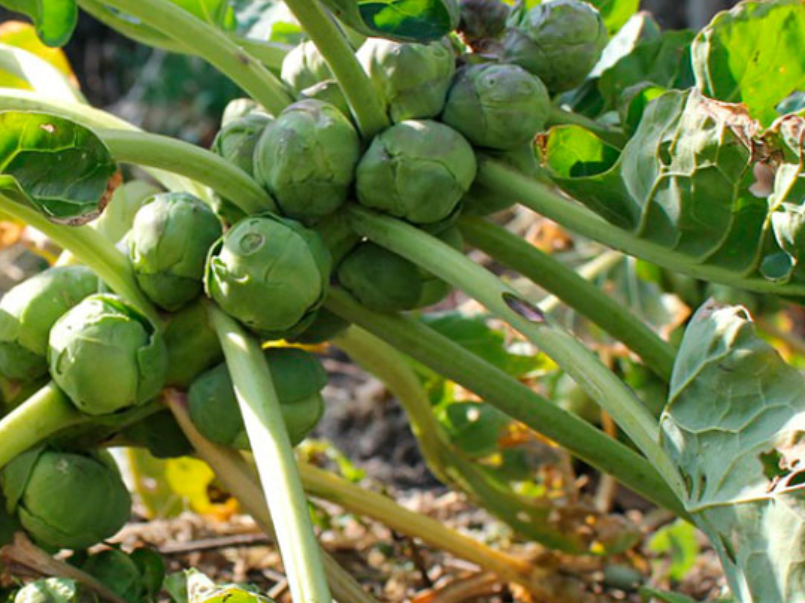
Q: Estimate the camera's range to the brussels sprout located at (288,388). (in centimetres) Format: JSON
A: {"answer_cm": 61.8}
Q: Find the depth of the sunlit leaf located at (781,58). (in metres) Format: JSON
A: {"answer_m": 0.624}
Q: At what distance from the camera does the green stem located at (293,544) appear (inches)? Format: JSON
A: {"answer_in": 21.8}
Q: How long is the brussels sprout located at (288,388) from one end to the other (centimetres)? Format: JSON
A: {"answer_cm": 4.4}
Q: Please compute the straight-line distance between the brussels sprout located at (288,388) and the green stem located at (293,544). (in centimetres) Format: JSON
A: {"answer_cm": 7.7}
